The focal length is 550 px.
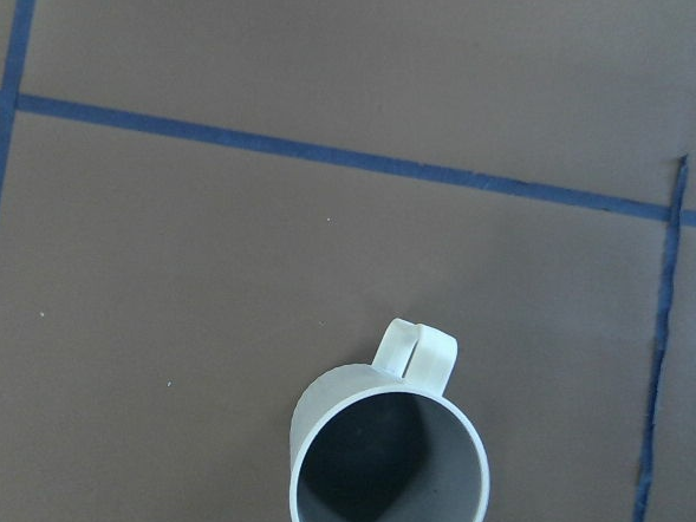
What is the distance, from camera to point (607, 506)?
1.092 feet

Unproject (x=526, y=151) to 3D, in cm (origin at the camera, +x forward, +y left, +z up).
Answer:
(33.8, -10.9, 6.7)

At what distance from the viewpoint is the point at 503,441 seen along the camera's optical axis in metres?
0.327

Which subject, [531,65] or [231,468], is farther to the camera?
[531,65]

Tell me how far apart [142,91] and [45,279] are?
117mm

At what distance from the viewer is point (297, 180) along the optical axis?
319 millimetres

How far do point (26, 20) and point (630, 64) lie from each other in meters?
0.360

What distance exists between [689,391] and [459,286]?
16.1cm

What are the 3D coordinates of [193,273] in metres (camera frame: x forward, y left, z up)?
(0.308, 0.087, -0.007)

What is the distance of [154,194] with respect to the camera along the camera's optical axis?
0.307 metres

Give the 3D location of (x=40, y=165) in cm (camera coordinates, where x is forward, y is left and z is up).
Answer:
(30.0, 16.9, 5.3)

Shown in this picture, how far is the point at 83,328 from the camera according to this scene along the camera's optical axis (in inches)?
11.75

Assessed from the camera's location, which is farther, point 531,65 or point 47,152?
point 531,65

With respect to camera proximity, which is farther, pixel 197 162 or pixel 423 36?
pixel 423 36

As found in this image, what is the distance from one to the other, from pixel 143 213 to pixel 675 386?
33.6 centimetres

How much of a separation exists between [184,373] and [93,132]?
14.4cm

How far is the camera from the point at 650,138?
0.349 m

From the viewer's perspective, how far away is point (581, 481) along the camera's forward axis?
331 mm

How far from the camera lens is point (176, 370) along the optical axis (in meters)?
0.304

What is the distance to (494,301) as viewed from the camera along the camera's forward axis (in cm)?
33.0

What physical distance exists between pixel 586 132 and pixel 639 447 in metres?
0.196
